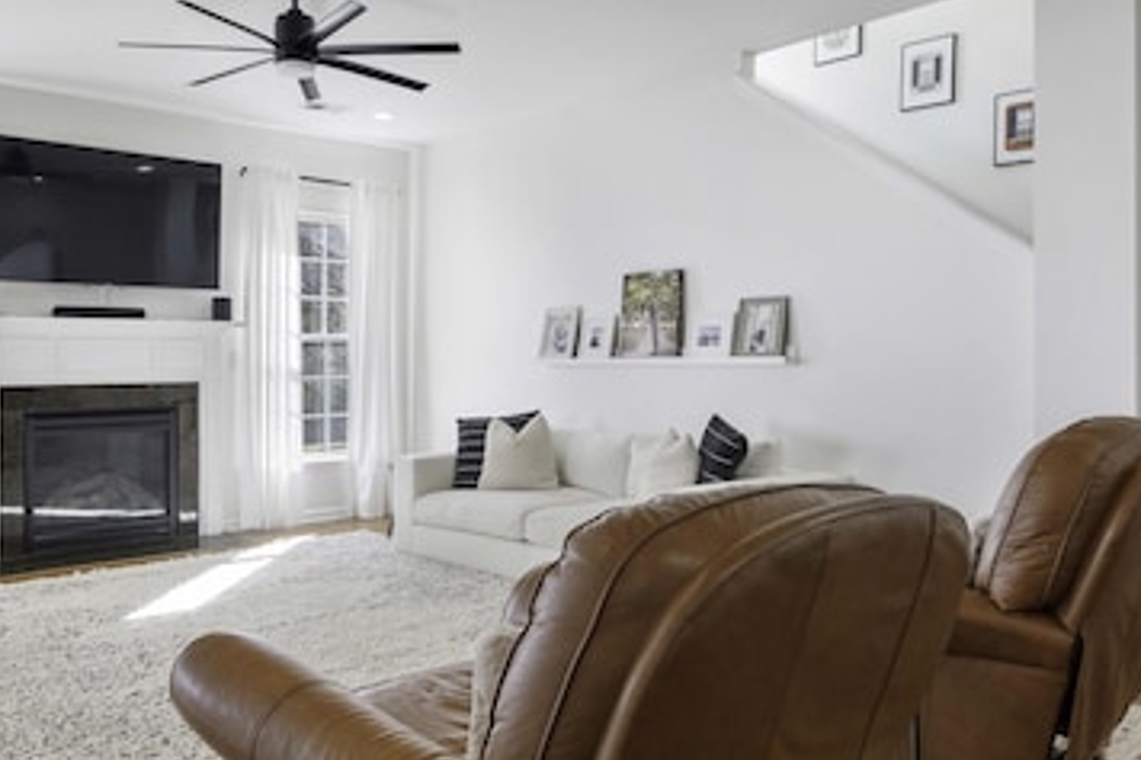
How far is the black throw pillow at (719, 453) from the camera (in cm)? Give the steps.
Endpoints: (714, 413), (714, 483)
Physical size: about 33.0 cm
Apparent size = 483 - 413 = 70 px
Focal length: about 1020 px
Depth = focal length * physical size / apparent size = 1020 * 33.0 / 70 = 480.9 cm
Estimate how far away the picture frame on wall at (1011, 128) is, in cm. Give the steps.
Endpoints: (1014, 90), (1014, 166)
Physical size: about 36.9 cm
Apparent size = 166 - 90 = 76 px
Depth = focal length * physical size / apparent size = 1020 * 36.9 / 76 = 495.2 cm
